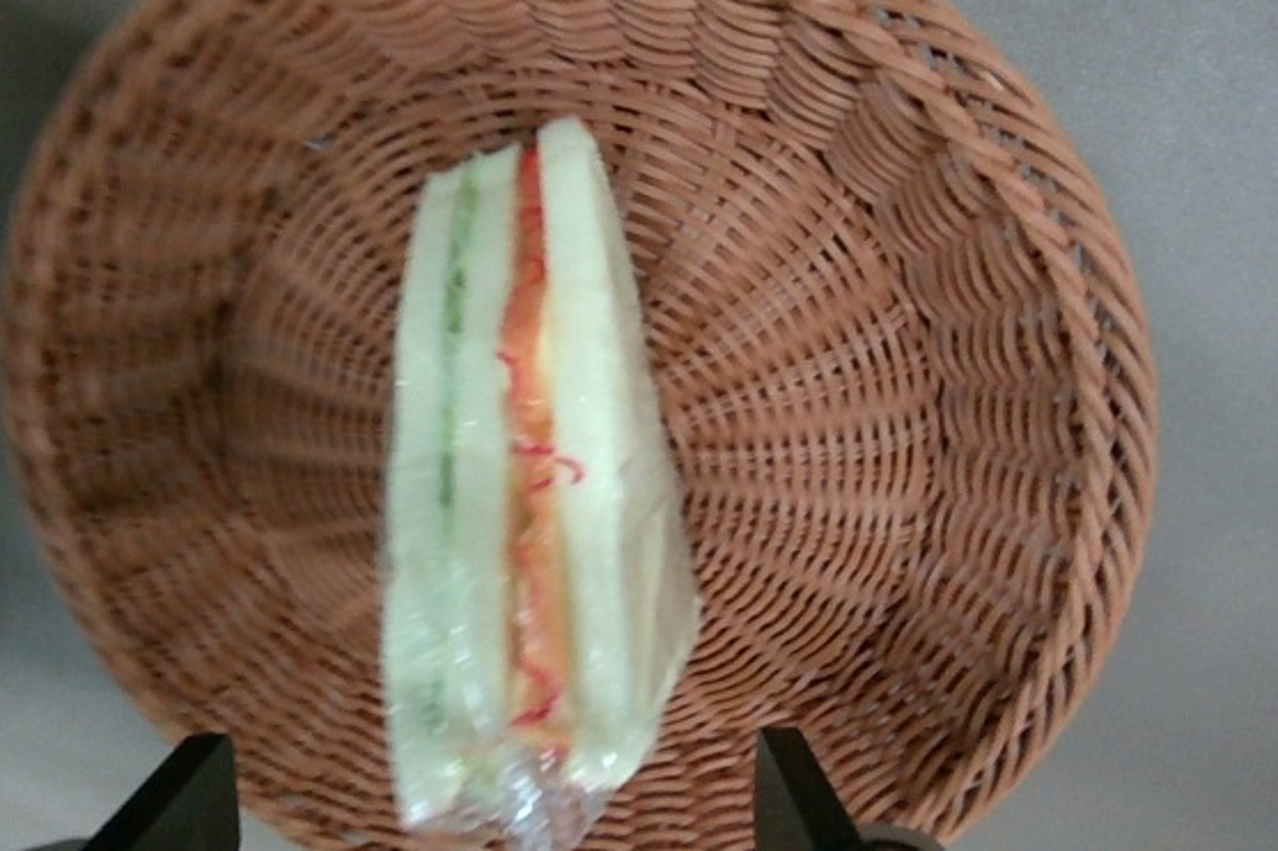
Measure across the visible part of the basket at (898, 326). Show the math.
True size ~ 28.4 cm
Opposite edges: (3, 414), (1152, 414)
Size in pixels = 1152 - 3 = 1149 px
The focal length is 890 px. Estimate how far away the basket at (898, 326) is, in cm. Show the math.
Depth = focal length * true size / size in pixels = 890 * 28.4 / 1149 = 22.0 cm
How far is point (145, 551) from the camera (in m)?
0.268
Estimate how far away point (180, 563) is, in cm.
27.7
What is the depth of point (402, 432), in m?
0.190
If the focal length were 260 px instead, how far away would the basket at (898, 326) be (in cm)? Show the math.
Depth = focal length * true size / size in pixels = 260 * 28.4 / 1149 = 6.4 cm
